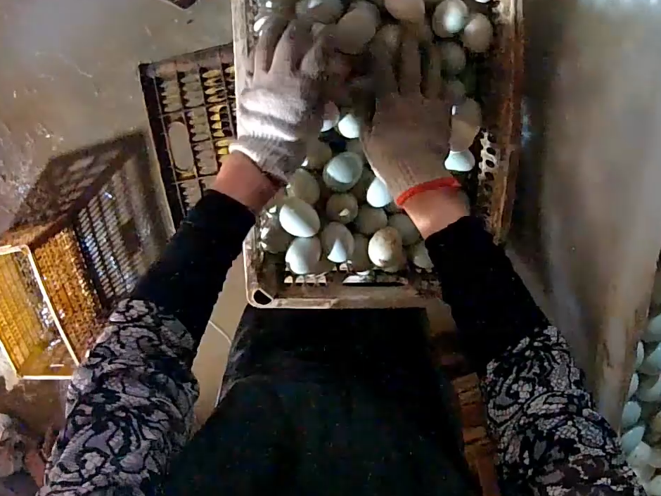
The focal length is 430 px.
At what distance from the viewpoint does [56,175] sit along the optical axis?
1095 millimetres

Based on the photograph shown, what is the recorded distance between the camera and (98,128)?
1071mm

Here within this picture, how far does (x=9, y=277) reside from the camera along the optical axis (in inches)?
44.70

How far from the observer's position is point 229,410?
48.0cm

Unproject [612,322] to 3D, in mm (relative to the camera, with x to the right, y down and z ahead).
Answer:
(217, 53, 275)

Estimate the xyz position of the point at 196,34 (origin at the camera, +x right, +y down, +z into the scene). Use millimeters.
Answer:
(-333, -547, 962)

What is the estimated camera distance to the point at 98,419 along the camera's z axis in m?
0.232

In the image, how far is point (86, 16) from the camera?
0.945 meters

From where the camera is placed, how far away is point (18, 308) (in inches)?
45.70

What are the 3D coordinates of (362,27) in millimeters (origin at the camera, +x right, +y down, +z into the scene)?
(35, -242, 428)

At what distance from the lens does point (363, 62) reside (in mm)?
433

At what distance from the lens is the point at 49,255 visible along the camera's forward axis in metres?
1.055
